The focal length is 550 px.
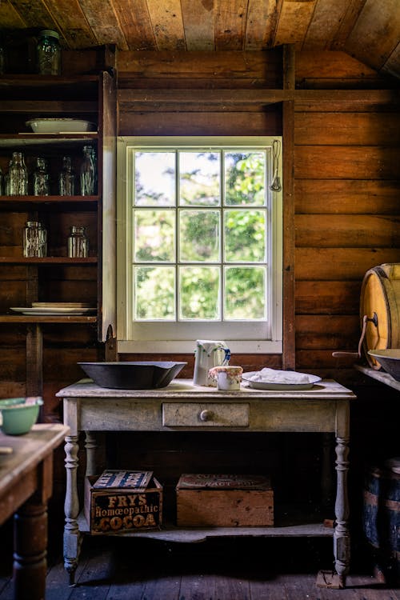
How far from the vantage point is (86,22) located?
2.86 metres

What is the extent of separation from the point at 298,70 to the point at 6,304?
212cm

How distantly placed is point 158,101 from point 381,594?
2.70 meters

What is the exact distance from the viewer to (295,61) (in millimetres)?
3115

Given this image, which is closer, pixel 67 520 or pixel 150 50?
pixel 67 520

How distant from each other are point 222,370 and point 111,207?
109 centimetres

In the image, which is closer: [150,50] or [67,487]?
[67,487]

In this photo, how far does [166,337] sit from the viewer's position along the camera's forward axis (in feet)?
10.3

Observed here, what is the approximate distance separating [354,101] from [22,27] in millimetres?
1850

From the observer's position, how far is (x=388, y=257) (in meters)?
3.10

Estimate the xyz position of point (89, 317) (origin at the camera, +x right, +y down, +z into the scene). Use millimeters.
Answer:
(-567, 88, 2832)

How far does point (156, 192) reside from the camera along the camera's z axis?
10.4 ft

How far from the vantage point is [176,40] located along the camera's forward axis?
303 cm

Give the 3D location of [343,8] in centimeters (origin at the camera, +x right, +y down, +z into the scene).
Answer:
(70, -143, 271)

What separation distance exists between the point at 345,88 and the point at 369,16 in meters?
0.45

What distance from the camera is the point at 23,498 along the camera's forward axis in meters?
1.56

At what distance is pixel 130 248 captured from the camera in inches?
124

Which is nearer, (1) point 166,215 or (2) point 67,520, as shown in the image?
(2) point 67,520

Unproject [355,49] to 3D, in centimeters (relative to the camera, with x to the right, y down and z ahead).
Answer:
(85, -137, 303)

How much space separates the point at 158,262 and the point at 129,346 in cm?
50

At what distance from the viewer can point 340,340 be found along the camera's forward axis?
122 inches
